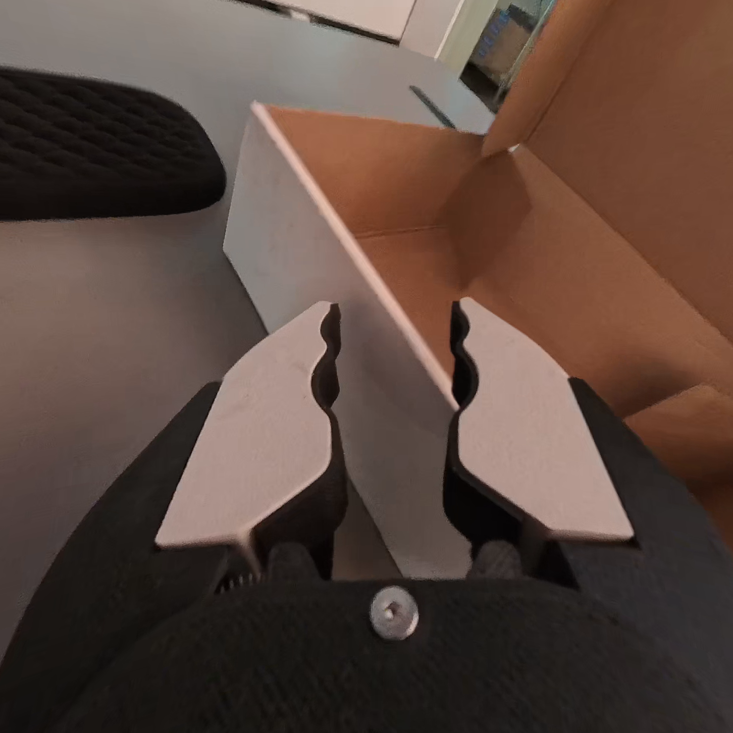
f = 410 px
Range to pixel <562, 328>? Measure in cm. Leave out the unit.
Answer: 32.6
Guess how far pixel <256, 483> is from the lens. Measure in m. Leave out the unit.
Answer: 0.075
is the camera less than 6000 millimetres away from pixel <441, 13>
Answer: Yes.
